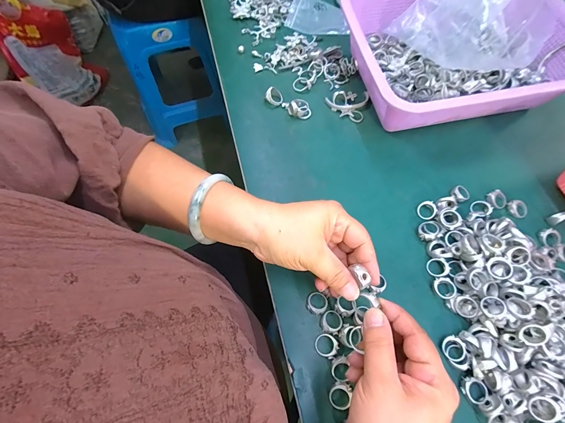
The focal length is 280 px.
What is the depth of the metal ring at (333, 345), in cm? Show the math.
Endpoints: (326, 333), (326, 357)
Actual span ≈ 2.5 cm
Span in the image = 357 - 333 = 24 px
Depth = focal length * actual span / span in the image = 280 * 2.5 / 24 = 29.2 cm
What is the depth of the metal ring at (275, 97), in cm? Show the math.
Endpoints: (274, 86), (274, 106)
Actual span ≈ 2.7 cm
Span in the image = 106 - 86 = 20 px
Depth = focal length * actual span / span in the image = 280 * 2.7 / 20 = 37.8 cm
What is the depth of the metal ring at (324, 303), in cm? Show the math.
Endpoints: (316, 291), (316, 315)
Actual span ≈ 2.6 cm
Span in the image = 315 - 291 = 24 px
Depth = focal length * actual span / span in the image = 280 * 2.6 / 24 = 30.3 cm
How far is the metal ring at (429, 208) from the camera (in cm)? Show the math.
Endpoints: (416, 210), (437, 210)
Actual span ≈ 2.6 cm
Span in the image = 437 - 416 = 21 px
Depth = focal length * actual span / span in the image = 280 * 2.6 / 21 = 34.7 cm
